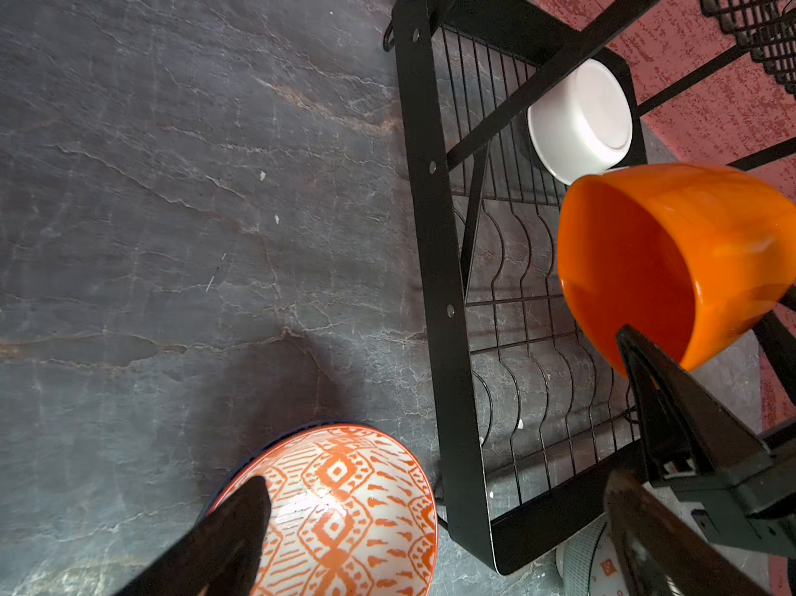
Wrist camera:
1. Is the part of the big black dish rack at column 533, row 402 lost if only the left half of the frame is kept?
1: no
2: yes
2
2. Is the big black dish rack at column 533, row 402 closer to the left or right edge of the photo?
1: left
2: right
2
